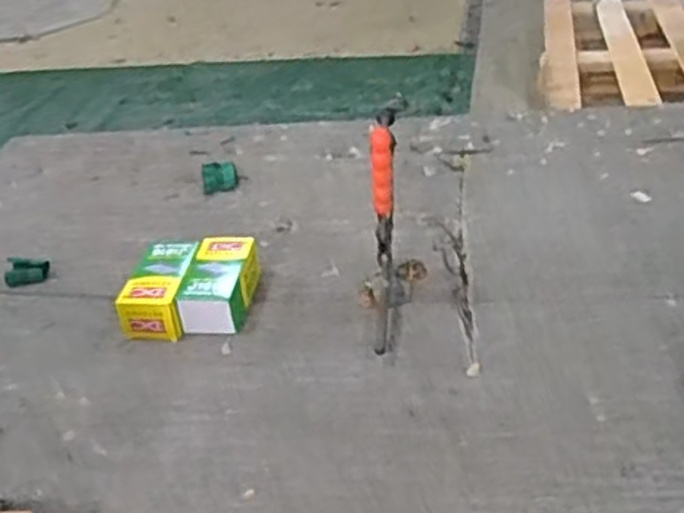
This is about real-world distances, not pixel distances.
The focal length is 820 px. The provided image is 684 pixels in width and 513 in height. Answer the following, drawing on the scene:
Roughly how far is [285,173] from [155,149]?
0.793ft

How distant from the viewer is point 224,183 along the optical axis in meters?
1.18

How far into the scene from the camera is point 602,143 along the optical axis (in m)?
1.17

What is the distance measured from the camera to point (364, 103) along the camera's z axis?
8.452 ft

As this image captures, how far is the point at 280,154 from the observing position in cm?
125.2

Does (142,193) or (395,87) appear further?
(395,87)

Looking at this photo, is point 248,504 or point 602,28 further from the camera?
point 602,28

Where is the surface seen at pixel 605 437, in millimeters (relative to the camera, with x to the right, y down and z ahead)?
(233, 160, 725)

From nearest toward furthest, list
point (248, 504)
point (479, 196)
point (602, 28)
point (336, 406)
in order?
point (248, 504) → point (336, 406) → point (479, 196) → point (602, 28)

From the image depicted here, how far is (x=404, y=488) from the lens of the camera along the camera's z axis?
0.70 meters

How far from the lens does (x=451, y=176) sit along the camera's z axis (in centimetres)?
113.6

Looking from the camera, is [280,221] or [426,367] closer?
[426,367]

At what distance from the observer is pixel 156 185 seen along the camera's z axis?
1196 millimetres

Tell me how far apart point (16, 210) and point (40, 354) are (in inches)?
13.59

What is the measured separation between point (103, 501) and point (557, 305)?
497 mm

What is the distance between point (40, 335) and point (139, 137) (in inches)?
19.47

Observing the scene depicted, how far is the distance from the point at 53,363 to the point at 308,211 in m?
0.39

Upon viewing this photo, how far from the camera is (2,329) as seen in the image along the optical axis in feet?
3.08

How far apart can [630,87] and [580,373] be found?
1.71 meters

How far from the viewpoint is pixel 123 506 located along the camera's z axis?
71.7 centimetres

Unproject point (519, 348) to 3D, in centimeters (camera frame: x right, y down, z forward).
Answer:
(18.0, 9.3, 83.0)

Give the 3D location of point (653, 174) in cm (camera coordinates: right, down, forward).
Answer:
(41.4, -10.9, 108.5)

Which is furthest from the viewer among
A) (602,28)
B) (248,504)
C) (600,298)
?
(602,28)
